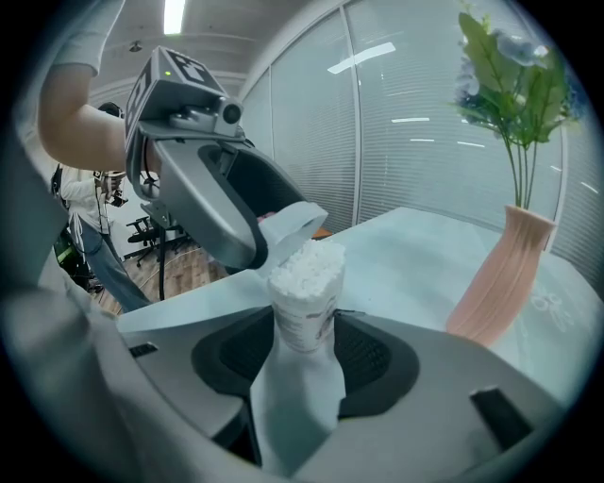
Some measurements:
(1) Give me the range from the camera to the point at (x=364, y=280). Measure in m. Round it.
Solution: Around 0.19 meters.
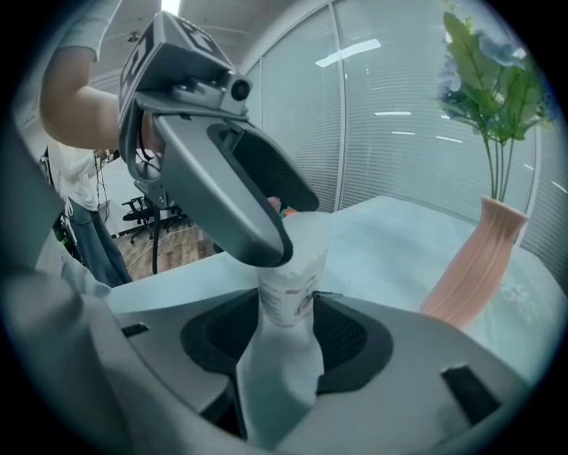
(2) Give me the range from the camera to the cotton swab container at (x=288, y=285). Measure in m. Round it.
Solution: Around 0.07 meters.
